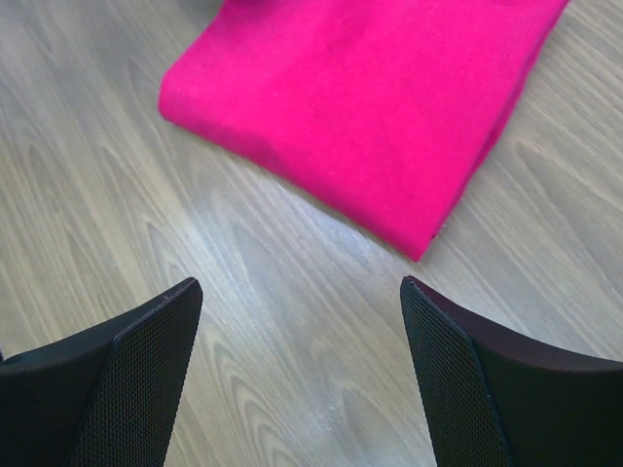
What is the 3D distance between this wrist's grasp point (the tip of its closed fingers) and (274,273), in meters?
0.16

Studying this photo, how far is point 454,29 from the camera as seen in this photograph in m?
0.30

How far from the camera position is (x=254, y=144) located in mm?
328

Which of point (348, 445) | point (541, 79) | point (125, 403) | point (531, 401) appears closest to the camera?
point (531, 401)

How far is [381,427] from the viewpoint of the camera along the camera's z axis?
0.27m

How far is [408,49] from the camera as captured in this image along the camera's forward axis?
309 mm

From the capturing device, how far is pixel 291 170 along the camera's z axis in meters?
0.32

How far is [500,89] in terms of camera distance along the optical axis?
28.6cm

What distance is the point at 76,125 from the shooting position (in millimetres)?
388

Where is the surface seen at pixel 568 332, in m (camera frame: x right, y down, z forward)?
(0.170, 0.065, 0.254)

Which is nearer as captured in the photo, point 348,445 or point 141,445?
point 141,445

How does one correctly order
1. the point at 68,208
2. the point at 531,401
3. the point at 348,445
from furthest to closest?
the point at 68,208 > the point at 348,445 > the point at 531,401

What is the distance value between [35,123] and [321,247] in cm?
34.3

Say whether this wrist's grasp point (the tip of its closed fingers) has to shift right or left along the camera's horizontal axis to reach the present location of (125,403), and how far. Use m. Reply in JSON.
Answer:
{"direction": "left", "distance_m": 0.040}

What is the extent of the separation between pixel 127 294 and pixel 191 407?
0.11m

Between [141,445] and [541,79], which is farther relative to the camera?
[541,79]

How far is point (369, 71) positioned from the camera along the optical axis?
12.45 inches

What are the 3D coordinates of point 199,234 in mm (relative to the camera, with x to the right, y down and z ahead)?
(-99, -1, 330)

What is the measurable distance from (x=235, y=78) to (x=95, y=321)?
249 millimetres

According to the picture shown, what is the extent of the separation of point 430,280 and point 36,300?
1.166 ft

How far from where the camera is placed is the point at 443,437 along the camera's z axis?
0.343 ft

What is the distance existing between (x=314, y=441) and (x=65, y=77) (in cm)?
43.6

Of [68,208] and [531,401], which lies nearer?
[531,401]

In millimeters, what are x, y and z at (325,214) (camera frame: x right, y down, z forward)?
(9, -17, 308)

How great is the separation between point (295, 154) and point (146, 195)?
14.6cm

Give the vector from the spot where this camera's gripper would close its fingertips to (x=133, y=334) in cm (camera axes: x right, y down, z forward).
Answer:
(-3.9, 0.5, -5.4)

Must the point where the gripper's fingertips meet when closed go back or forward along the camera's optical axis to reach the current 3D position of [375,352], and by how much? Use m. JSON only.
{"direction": "forward", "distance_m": 0.129}
